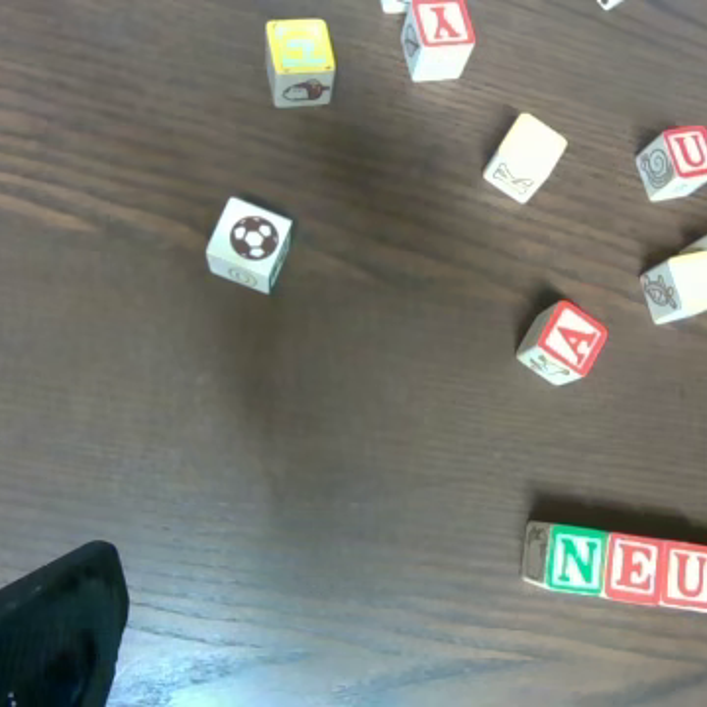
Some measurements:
[request] Gripper needs to face the J-marked block at pixel <517, 169>. What's the shift across and up/down? Answer in centimeters.
[reply] right: 4.7 / up: 1.1
[request] How much reach is still needed along the approach axis to get level with the J-marked block at pixel <517, 169>? Answer in centimeters. Just the number.
[reply] 27.7
